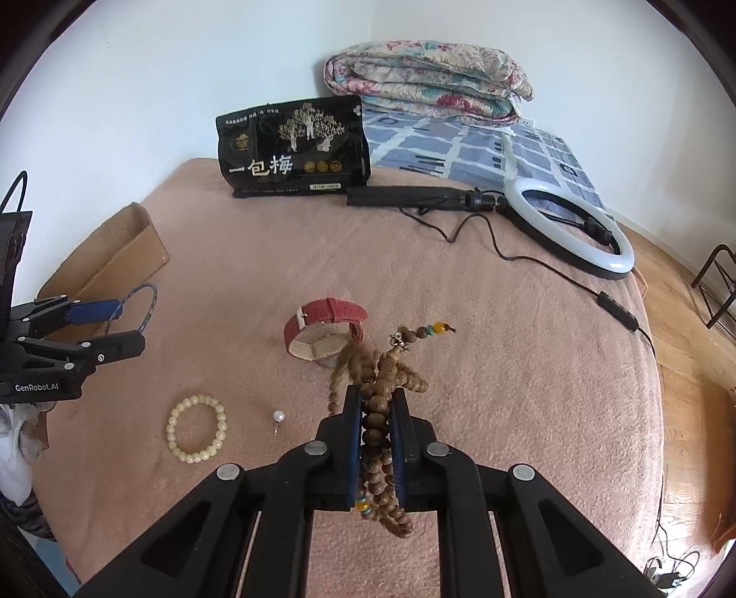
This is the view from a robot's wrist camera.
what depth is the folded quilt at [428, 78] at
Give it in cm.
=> Roughly 69.4cm.
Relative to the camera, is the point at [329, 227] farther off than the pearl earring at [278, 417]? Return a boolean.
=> True
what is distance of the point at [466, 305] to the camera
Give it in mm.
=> Roughly 260mm.
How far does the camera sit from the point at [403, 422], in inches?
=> Roughly 3.5in.
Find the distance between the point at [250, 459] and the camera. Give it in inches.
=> Roughly 6.9in.
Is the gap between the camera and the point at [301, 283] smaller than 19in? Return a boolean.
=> True
